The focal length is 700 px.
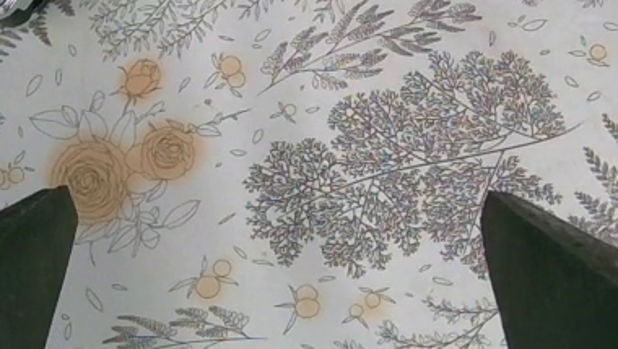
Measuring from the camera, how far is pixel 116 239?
337mm

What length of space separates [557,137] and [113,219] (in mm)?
214

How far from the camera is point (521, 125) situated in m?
0.329

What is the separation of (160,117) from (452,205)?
0.146 m

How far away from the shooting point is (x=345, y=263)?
33.0 cm

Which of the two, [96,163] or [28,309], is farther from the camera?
[96,163]

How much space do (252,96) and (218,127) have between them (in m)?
0.022

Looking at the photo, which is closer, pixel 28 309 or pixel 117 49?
pixel 28 309

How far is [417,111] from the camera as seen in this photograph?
0.333 m

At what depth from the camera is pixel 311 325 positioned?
33.0 cm

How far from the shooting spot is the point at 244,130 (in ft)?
1.104

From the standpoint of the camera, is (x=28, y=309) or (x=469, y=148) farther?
(x=469, y=148)

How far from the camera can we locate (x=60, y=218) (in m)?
0.143

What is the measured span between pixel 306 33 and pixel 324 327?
0.458ft

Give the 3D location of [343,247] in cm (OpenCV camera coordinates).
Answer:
(1.6, 3.4, 33.1)

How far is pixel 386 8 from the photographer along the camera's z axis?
1.103 feet

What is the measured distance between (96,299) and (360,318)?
0.411 ft

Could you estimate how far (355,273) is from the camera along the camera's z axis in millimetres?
330

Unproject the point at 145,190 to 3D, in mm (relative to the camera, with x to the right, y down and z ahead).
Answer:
(-79, 8, 338)

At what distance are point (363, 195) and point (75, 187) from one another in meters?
0.140

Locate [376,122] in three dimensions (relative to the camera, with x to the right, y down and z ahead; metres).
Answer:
(0.032, -0.025, 0.333)
